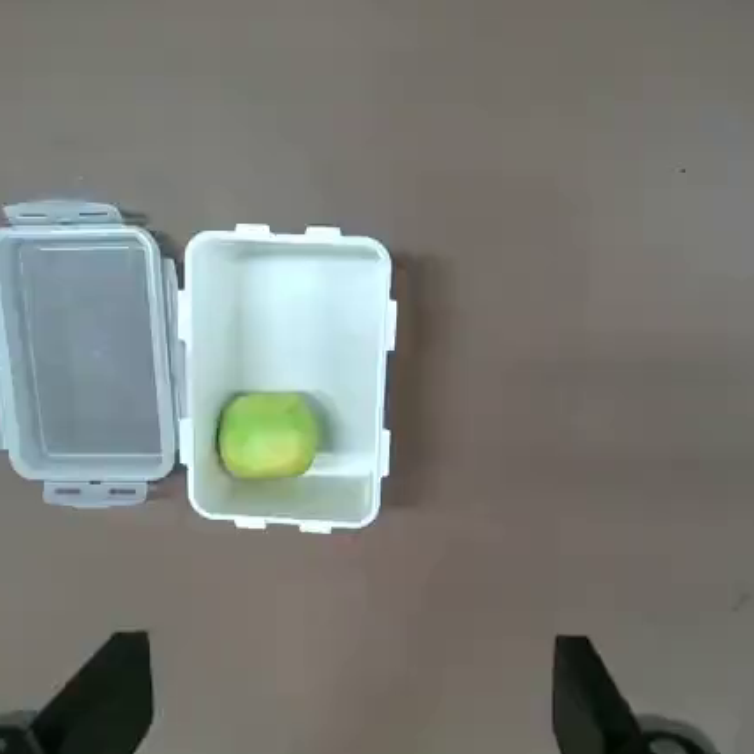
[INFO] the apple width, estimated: 0.08 m.
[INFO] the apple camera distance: 0.54 m.
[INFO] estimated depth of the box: 0.59 m.
